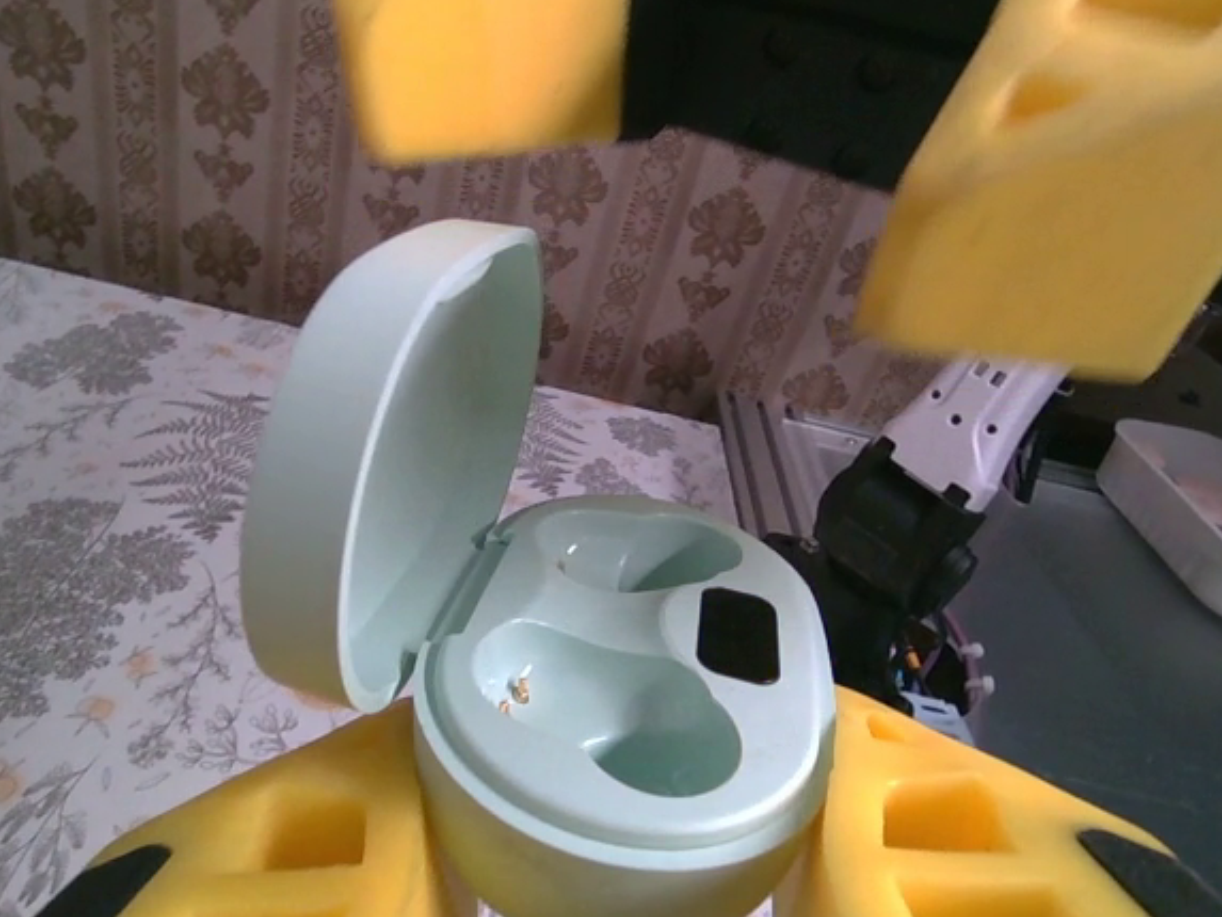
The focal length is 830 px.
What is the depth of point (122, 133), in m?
0.68
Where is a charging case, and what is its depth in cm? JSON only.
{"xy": [613, 657], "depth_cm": 7.9}
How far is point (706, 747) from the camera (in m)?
0.07
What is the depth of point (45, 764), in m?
0.36
